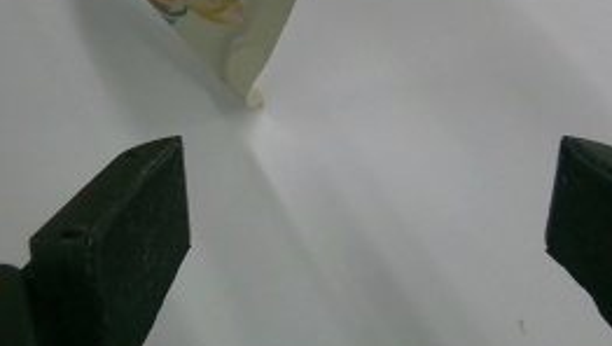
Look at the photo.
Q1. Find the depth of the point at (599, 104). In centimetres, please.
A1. 19.8 cm, roughly.

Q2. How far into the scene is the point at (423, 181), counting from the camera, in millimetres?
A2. Roughly 183 mm.

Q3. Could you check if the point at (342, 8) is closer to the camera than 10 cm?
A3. nope

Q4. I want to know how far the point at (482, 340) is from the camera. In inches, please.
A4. Close to 6.5 in.

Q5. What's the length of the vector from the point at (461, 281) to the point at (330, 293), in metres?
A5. Best guess: 0.044 m.

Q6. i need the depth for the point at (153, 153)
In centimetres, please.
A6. About 8.8 cm.

